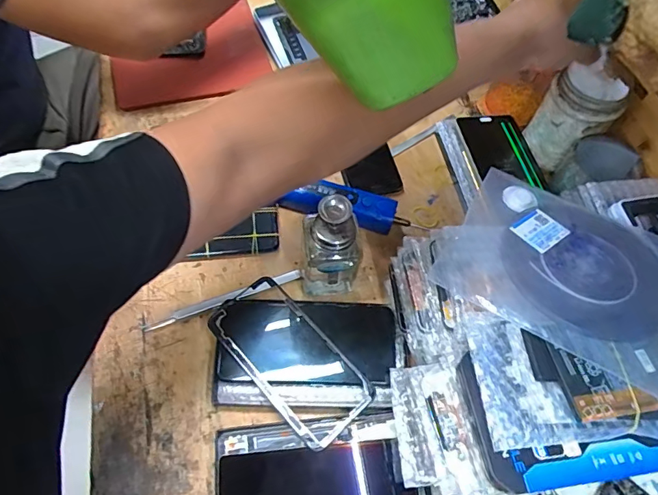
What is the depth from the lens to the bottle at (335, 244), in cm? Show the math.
Edges: (333, 194), (333, 294)
Physical size parallel to the image plane ≈ 9.2 cm
Size in pixels = 294 - 194 = 100 px
Focal length ≈ 460 px
Depth = focal length × physical size / size in pixels = 460 × 9.2 / 100 = 42.3 cm
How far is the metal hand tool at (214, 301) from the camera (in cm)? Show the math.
Edges: (141, 329), (301, 272)
Physical size parallel to the image plane ≈ 17.0 cm
Size in pixels = √((301 - 141)² + (329 - 272)²) = 170 px
Depth = focal length × physical size / size in pixels = 460 × 17.0 / 170 = 46.0 cm
